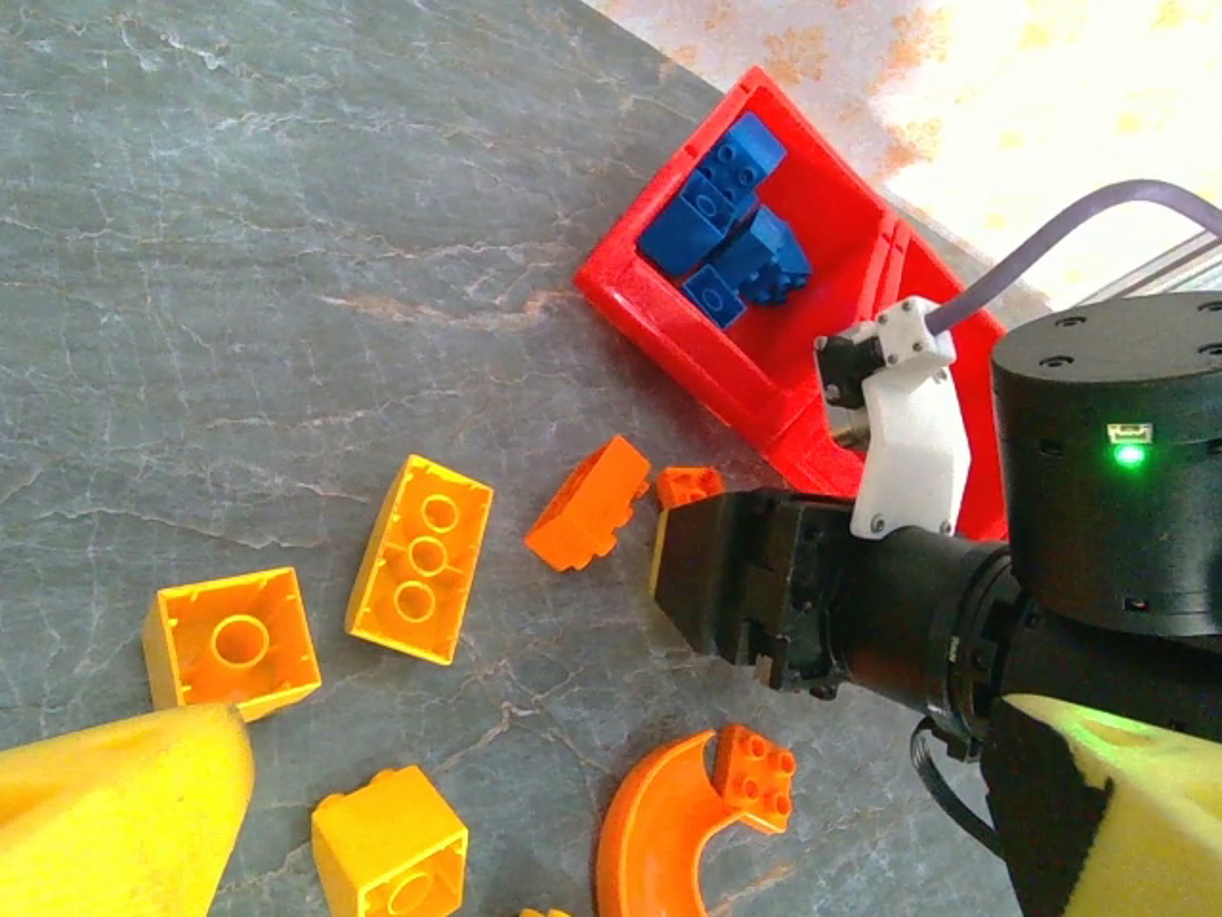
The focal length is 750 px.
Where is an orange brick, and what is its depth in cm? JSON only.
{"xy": [575, 530], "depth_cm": 27.0}
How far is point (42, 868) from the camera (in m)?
0.069
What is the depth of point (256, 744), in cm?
21.1
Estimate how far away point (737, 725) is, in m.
0.300
